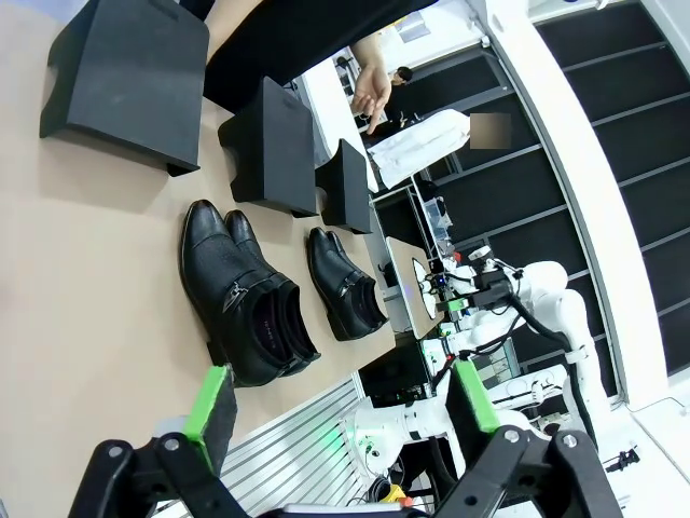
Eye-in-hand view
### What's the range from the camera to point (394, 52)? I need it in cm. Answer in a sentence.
The estimated depth of point (394, 52) from the camera is 418.9 cm.

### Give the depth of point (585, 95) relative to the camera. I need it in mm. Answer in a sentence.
The distance from the camera to point (585, 95) is 3424 mm.

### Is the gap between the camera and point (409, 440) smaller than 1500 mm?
Yes.

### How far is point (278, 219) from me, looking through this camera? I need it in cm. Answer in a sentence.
The z-distance from the camera to point (278, 219) is 80.6 cm.

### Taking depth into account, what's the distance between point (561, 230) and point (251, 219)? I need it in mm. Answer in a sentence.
Point (561, 230) and point (251, 219) sit about 4289 mm from each other.

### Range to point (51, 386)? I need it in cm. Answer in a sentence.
From the viewpoint of this photo, point (51, 386) is 27.5 cm away.

